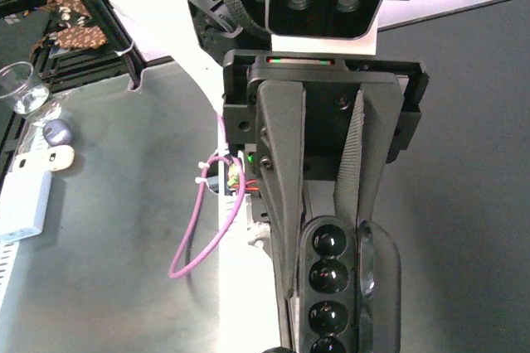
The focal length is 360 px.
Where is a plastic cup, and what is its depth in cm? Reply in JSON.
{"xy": [16, 87], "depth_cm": 66.1}
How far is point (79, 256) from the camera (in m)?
0.525
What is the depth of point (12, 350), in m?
0.475
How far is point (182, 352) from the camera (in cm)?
42.4
